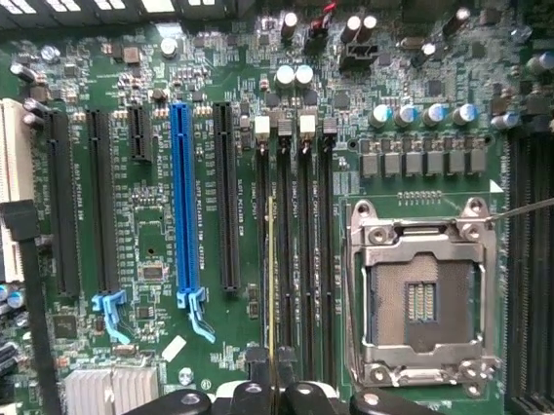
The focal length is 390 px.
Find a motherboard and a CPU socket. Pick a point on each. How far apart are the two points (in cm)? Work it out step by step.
Motherboard: at (274, 179), depth: about 18.9 cm
CPU socket: at (423, 273), depth: about 18.9 cm
Offset in the image plane: about 8.7 cm
Depth offset = 18.9 - 18.9 = 0.0 cm
Straight-line distance = sqrt(offset in the image plane^2 + depth offset^2) = sqrt(8.7^2 + 0.0^2) = 8.7 cm
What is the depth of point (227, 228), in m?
0.189
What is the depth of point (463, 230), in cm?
18.5
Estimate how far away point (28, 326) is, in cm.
19.0
